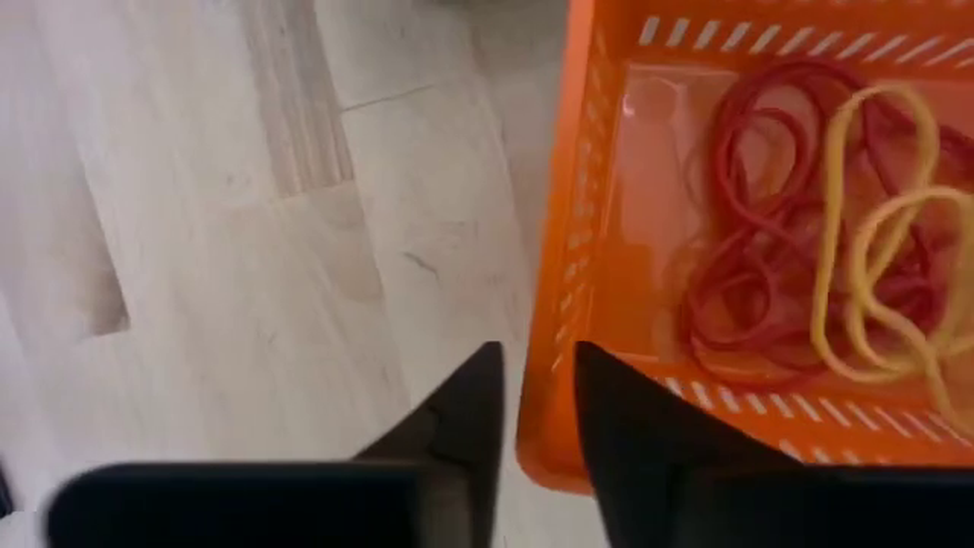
Could you tell me the side and height adjustment to line the gripper up with the orange basket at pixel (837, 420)? (in cm)
=> Right by 8.1 cm, down by 2.5 cm
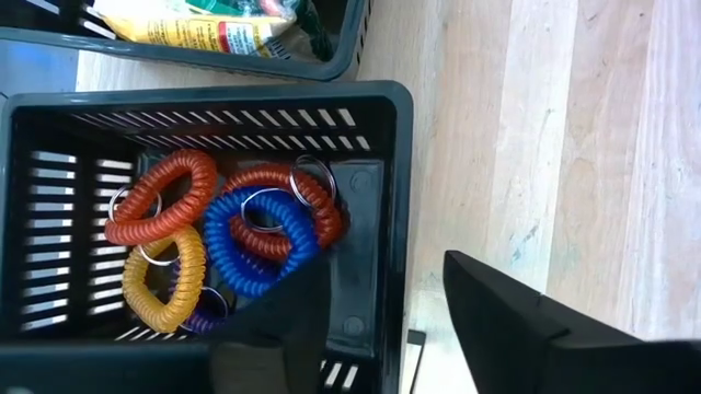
Could you tell me the side and height adjustment to line the gripper up with the black basket at pixel (83, 140)? (in cm)
=> Left by 16.0 cm, up by 2.0 cm
